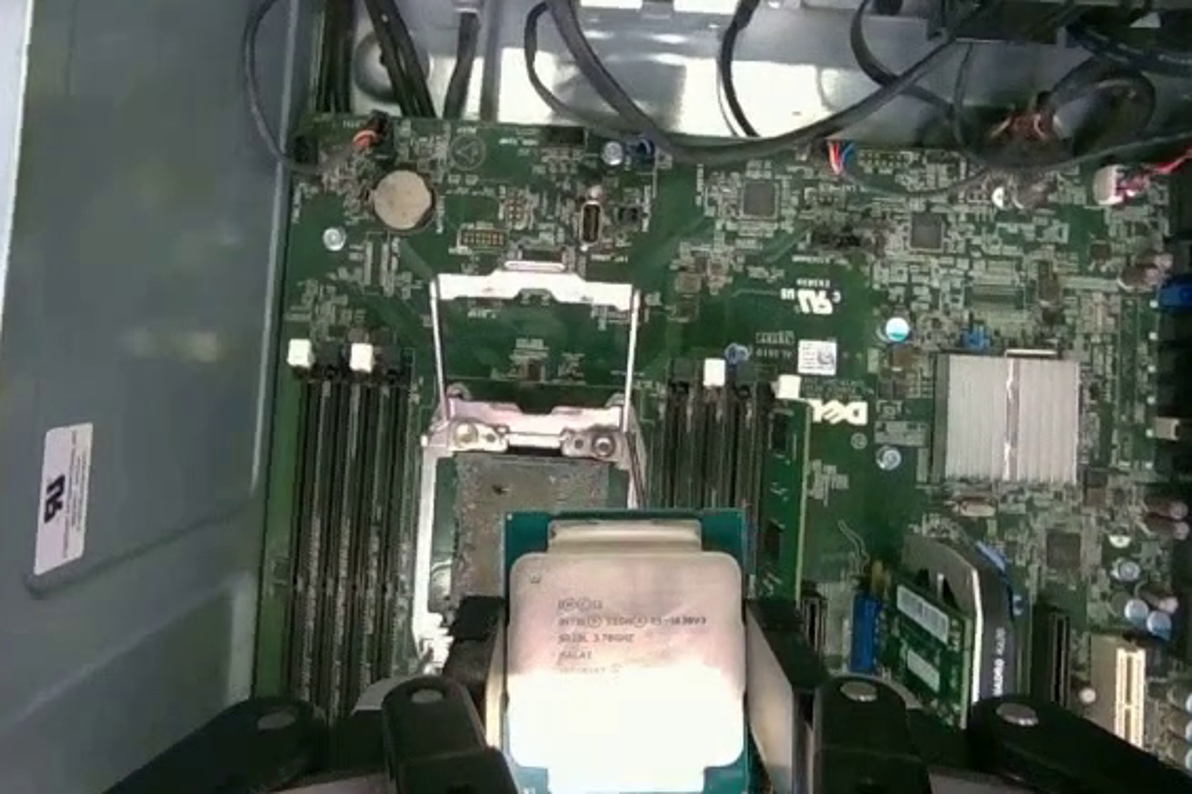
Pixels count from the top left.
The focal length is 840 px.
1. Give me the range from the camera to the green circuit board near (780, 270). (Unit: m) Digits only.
0.288
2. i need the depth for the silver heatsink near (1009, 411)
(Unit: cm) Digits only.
27.4
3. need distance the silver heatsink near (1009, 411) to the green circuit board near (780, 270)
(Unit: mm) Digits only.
88
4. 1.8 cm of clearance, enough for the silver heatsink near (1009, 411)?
no
